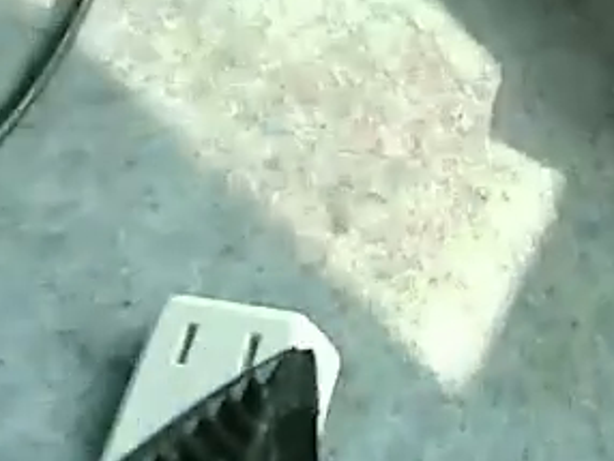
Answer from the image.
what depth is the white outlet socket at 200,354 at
I'd estimate 17.6 cm.
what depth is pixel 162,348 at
I'd estimate 17.9 cm.
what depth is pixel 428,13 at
I'd estimate 25.7 cm.
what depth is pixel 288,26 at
I'd estimate 22.7 cm.
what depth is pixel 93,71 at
I'd estimate 19.4 cm.
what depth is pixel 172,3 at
I'd estimate 21.0 cm.
